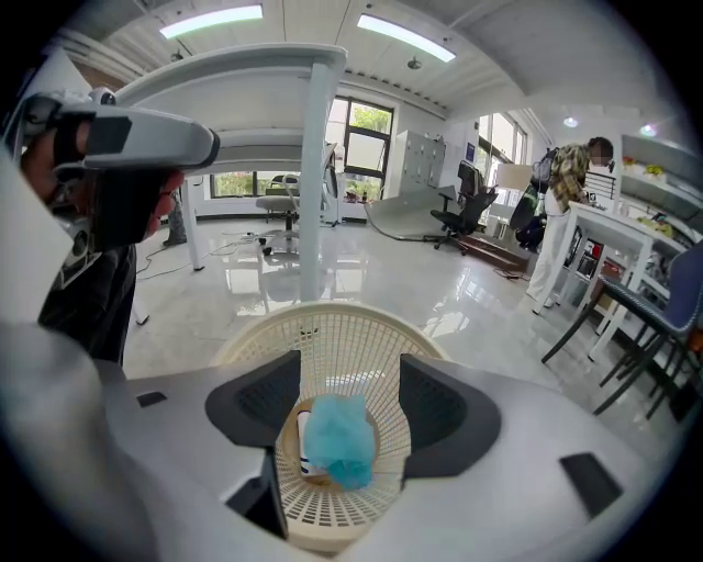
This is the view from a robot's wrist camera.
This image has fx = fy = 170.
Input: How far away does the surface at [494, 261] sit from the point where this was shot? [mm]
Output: about 1710mm
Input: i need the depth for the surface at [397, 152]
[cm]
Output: about 267.6cm
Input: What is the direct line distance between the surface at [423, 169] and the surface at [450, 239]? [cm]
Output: about 154.8cm
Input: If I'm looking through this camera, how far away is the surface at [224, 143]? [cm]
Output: about 32.0cm
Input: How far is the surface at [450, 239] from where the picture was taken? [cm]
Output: about 214.2cm
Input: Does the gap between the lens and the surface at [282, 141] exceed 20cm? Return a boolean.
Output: true
